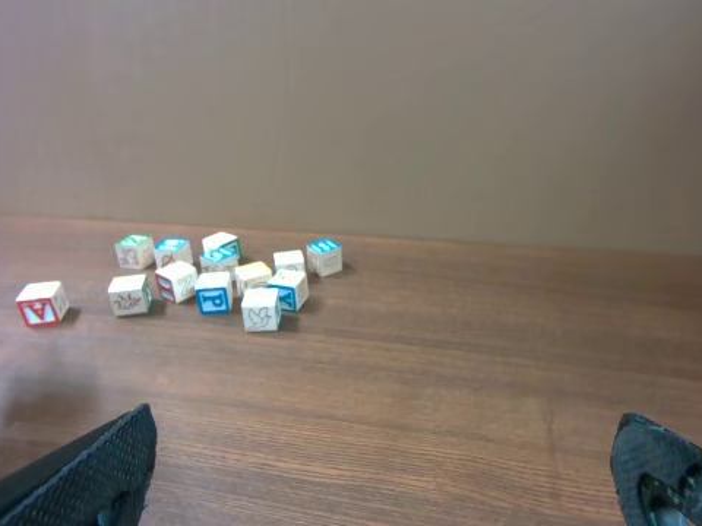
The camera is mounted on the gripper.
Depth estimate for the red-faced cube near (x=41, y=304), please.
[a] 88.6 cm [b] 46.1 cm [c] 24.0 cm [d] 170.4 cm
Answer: [b]
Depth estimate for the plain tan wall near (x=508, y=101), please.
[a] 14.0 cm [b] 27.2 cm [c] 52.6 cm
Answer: [c]
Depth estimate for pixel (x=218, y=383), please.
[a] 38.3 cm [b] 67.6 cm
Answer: [a]
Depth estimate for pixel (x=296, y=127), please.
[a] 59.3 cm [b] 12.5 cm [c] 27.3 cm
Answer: [a]
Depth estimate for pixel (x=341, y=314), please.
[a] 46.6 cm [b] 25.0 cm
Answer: [a]
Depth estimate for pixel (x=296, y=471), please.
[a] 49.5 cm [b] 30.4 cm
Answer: [b]
